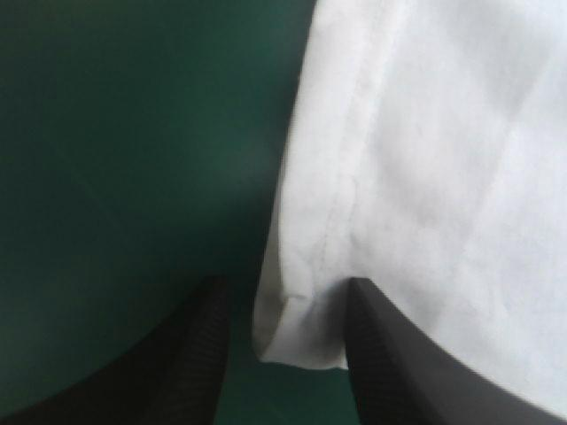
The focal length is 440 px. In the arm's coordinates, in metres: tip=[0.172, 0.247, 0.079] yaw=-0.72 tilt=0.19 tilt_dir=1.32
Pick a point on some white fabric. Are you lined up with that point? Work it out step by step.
White fabric: pixel (423, 176)
Going straight down, the gripper lands at: (287, 306)
Offset right in the picture ≈ 0.033 m
Offset up in the picture ≈ 0.038 m
Picture right, in the arm's axes = (cos(yaw), sin(yaw)) = (cos(-0.72), sin(-0.72)) = (0.752, -0.659)
Picture up, in the arm's axes = (-sin(yaw), cos(yaw)) = (0.659, 0.752)
Move = offset right · picture right + offset up · picture up = 0.033 · (0.752, -0.659) + 0.038 · (0.659, 0.752) = (0.050, 0.007) m
Target = tip + move = (0.172, 0.247) + (0.050, 0.007) = (0.222, 0.254) m
Length of the move = √(0.050² + 0.007²) = 0.050 m
Lined up (within 0.02 m)? 0.050 ≥ 0.02, so no
